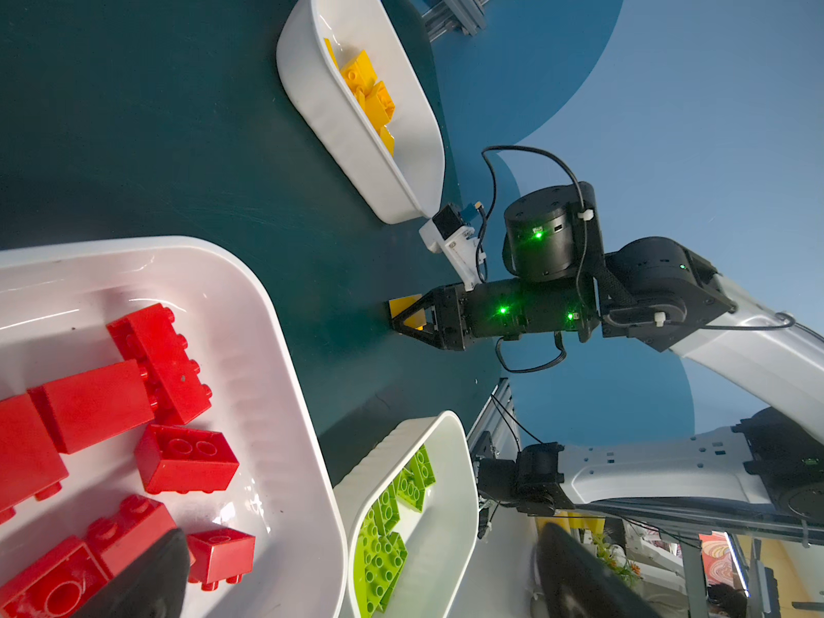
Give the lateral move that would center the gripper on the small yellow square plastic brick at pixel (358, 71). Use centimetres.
left: 0.2 centimetres
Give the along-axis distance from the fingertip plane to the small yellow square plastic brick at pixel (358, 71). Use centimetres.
40.7 centimetres
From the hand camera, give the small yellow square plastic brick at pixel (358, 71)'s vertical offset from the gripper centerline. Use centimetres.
up: 15.9 centimetres
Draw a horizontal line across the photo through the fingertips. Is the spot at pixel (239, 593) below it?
yes
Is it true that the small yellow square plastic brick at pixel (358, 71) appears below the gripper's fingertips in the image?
no
